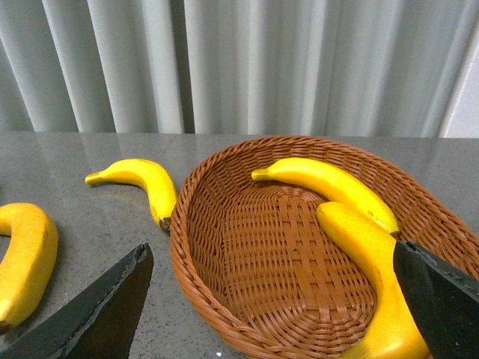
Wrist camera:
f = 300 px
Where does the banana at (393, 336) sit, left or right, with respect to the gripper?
right
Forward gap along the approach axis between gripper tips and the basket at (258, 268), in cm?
13.0
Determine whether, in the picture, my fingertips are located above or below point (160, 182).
below
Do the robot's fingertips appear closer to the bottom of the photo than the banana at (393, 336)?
no
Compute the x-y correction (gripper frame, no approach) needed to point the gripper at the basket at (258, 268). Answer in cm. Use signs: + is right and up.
0.9, -14.4
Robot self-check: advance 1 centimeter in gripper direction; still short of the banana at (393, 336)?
yes
